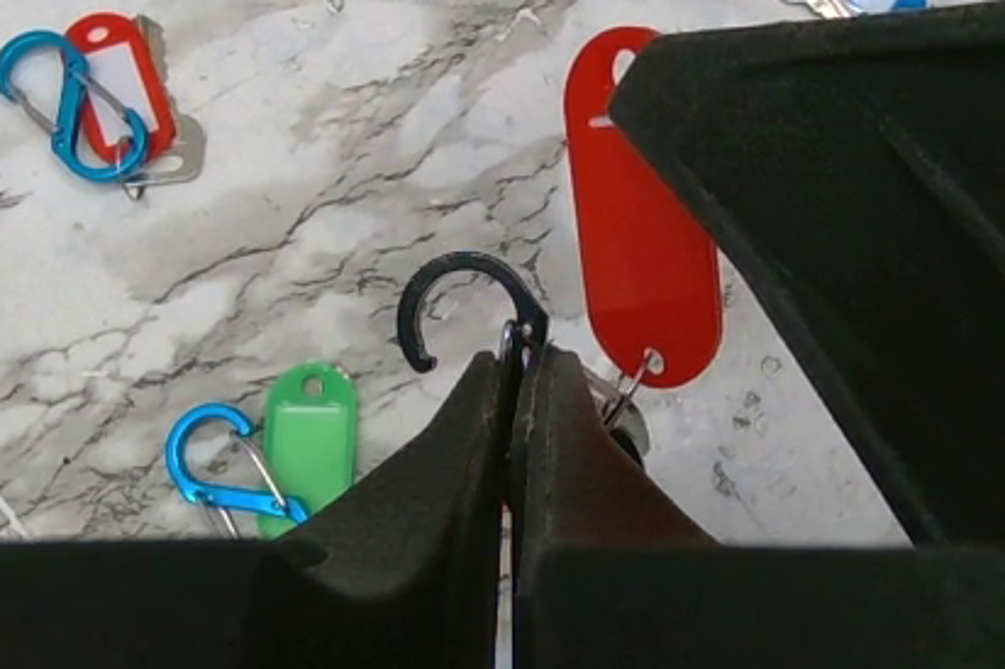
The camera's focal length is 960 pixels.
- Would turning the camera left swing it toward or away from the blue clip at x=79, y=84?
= toward
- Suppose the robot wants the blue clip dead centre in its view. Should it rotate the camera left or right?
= left
